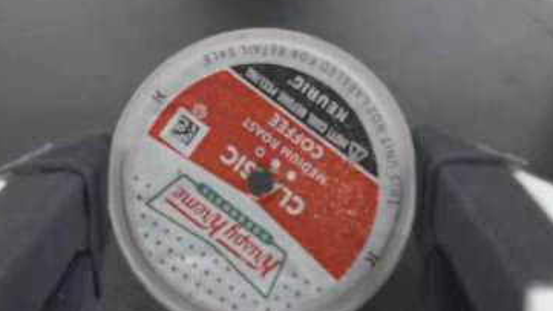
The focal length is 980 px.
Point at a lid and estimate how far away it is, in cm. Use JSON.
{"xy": [264, 172], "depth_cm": 12.0}
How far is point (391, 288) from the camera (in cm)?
36.3
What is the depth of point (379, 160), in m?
0.119
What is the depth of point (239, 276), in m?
0.120
